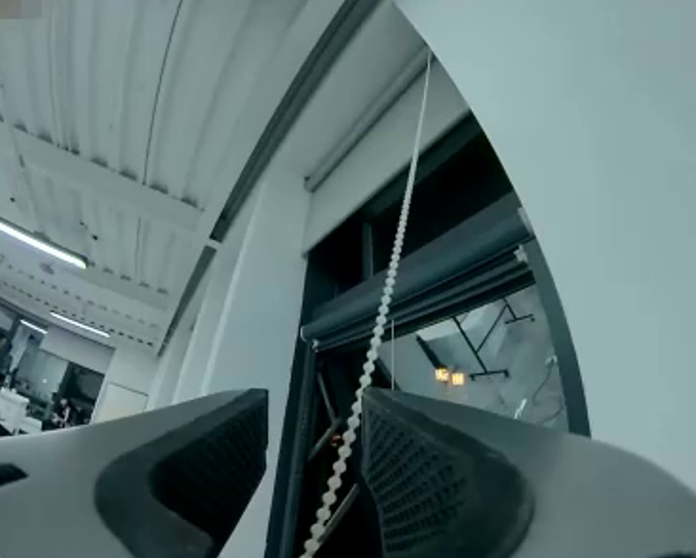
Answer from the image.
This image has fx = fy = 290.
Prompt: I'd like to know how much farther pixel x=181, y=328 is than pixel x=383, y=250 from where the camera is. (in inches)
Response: 71.1 in.

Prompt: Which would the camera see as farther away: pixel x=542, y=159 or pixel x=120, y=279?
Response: Pixel x=120, y=279.

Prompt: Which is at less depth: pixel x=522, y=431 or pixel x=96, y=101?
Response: Pixel x=522, y=431.

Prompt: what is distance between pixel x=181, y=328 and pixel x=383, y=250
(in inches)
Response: 114.7 in.

